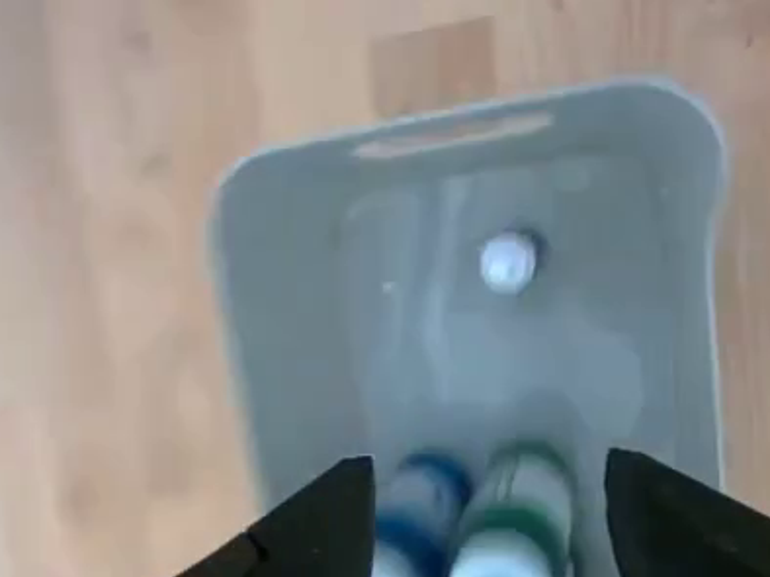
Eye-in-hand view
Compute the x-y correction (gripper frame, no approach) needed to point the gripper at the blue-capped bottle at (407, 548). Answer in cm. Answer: The sideways and vertical offset from the gripper's axis to the blue-capped bottle at (407, 548) is 1.7 centimeters left and 6.8 centimeters down.
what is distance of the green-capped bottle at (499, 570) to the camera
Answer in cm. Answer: In this image, the depth of the green-capped bottle at (499, 570) is roughly 18.0 centimeters.
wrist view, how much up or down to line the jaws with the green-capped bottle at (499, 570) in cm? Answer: In the eye-in-hand camera, the up/down gap between the gripper's aim and the green-capped bottle at (499, 570) is 6.3 centimeters down.
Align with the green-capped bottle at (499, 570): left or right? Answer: Aligning the TCP with the green-capped bottle at (499, 570) requires a shift to the right.
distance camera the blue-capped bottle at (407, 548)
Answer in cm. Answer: The camera is separated from the blue-capped bottle at (407, 548) by 19.7 centimeters.
